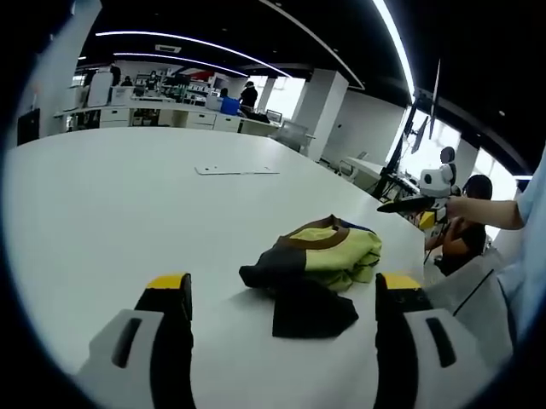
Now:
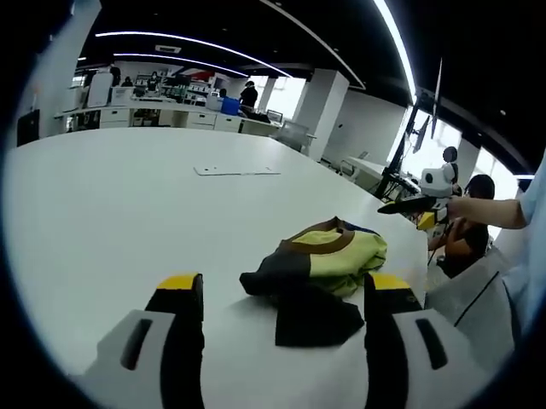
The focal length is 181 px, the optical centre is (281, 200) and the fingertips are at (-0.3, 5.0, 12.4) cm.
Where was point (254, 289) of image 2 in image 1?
[253, 282]
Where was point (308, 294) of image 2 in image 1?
[304, 287]
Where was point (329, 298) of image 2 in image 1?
[325, 292]
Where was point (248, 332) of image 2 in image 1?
[246, 324]
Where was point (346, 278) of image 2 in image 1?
[341, 273]
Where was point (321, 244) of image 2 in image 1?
[316, 241]
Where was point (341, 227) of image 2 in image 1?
[337, 225]
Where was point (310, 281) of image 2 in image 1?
[305, 275]
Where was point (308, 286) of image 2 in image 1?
[304, 280]
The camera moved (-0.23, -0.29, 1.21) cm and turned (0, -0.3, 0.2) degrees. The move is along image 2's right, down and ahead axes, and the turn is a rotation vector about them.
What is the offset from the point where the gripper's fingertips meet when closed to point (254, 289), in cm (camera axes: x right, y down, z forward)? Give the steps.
In image 1: (253, 282)
Lens distortion: small
Without the rotation = (253, 282) rotated by (0, 0.3, -0.2) degrees = (254, 282)
Shift in y = 282 − 289 = -7 px, too small to triangulate
Depth by eye ≈ 17.1 cm
Right of the camera ≈ -2.7 cm
Down from the camera ≈ 9.3 cm
Offset = (right, down, depth) − fingertips = (-2.7, 9.3, 17.1) − (-0.3, 5.0, 12.4) = (-2.4, 4.3, 4.7) cm
Would the fingertips close on that exact spot? no
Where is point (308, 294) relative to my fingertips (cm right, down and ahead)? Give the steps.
In image 1: (304, 287)
Lens distortion: small
Without the rotation = (304, 287) rotated by (0, 0.3, -0.2) degrees = (305, 287)
Shift in y = 287 − 294 = -7 px, too small to triangulate
Depth by eye ≈ 17.4 cm
Right of the camera ≈ 2.9 cm
Down from the camera ≈ 10.1 cm
Offset = (right, down, depth) − fingertips = (2.9, 10.1, 17.4) − (-0.3, 5.0, 12.4) = (3.2, 5.1, 5.0) cm
Would the fingertips close on that exact spot? no
